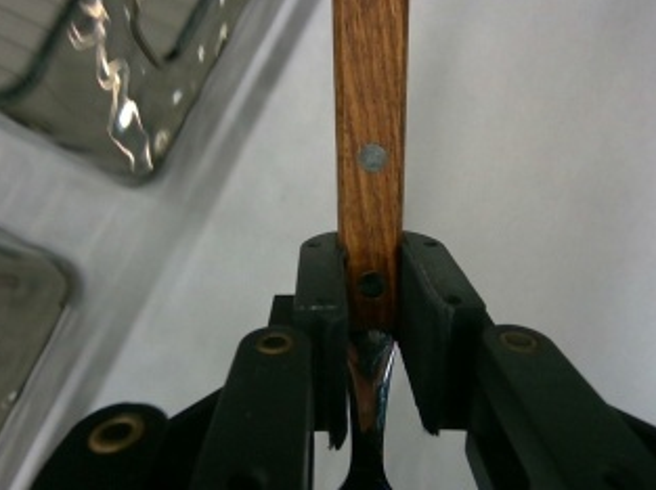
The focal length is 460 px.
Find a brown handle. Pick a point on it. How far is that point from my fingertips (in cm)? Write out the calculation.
Where the fingertips would meet: at (369, 269), depth ≈ 11.4 cm
Brown handle: at (369, 227), depth ≈ 8.5 cm
Ahead = object depth - fingertip depth = 8.5 - 11.4 = -2.9 cm
Right of the fingertips ≈ -0.2 cm
Down from the fingertips ≈ -1.0 cm
Straight-line distance = √(ahead² + right² + down²) = √((-2.9)² + (-0.2)² + (-1.0)²) = 3.1 cm
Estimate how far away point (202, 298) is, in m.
0.160
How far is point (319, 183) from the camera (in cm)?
16.6
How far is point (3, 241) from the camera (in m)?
0.159
